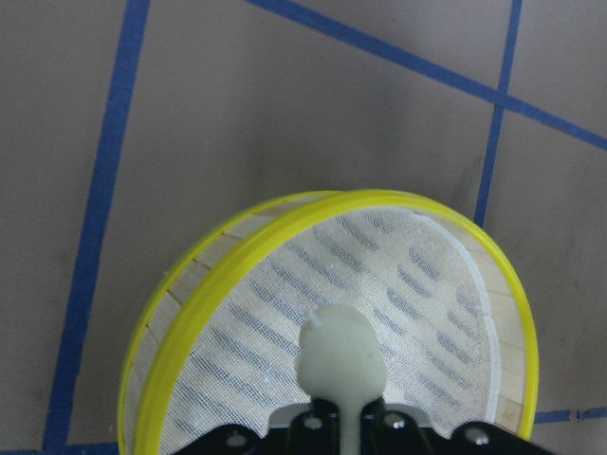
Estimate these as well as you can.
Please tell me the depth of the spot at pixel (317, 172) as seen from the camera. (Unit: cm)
25.1
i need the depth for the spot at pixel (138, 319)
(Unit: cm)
21.1
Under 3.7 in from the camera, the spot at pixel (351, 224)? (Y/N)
N
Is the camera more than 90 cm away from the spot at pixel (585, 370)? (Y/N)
N
